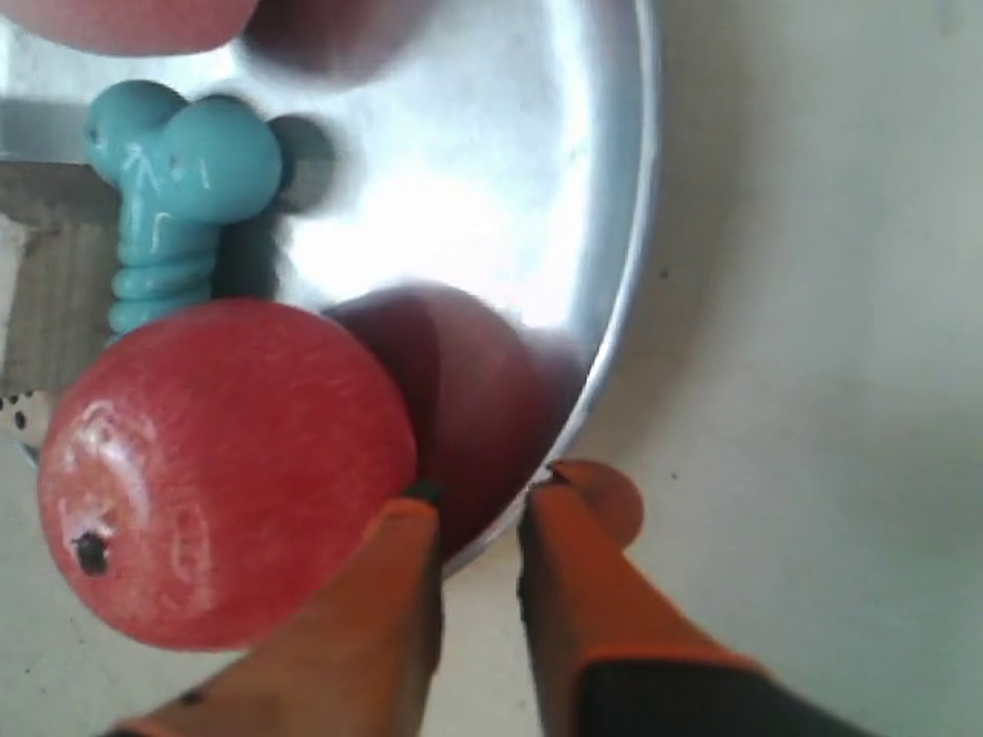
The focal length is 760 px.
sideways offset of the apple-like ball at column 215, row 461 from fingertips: 5.2 centimeters to the left
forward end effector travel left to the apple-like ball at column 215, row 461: 2.7 centimeters
